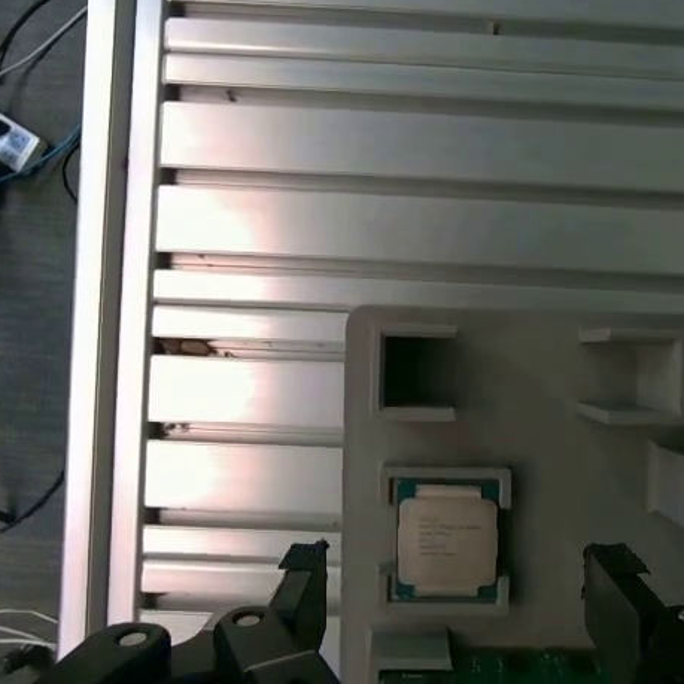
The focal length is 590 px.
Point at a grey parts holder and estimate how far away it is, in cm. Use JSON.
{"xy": [559, 401], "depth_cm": 27.2}
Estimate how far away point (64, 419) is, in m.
1.081
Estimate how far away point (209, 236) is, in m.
0.275
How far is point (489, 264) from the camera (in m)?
0.278
